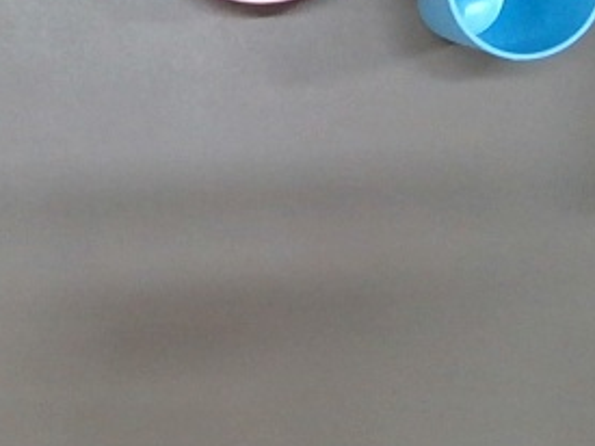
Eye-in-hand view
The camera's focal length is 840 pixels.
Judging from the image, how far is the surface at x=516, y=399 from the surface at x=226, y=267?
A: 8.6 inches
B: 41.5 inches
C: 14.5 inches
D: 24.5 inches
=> A: 8.6 inches
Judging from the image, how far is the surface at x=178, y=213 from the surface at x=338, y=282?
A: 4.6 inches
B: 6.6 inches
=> A: 4.6 inches
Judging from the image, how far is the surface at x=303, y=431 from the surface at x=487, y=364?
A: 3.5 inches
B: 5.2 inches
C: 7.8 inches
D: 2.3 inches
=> B: 5.2 inches
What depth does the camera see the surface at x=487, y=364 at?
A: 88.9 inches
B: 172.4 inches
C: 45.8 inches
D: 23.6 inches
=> D: 23.6 inches
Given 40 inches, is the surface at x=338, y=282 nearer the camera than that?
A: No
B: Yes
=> B: Yes
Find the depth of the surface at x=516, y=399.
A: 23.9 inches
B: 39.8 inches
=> A: 23.9 inches
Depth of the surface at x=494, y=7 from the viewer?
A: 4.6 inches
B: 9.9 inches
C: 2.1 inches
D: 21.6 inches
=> D: 21.6 inches
